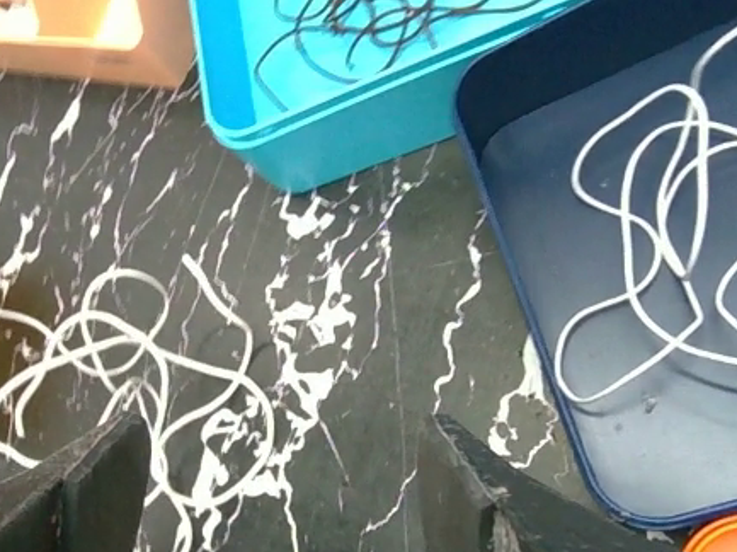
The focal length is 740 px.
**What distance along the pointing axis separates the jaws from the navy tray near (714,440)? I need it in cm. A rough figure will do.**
6

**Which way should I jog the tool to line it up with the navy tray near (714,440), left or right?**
right

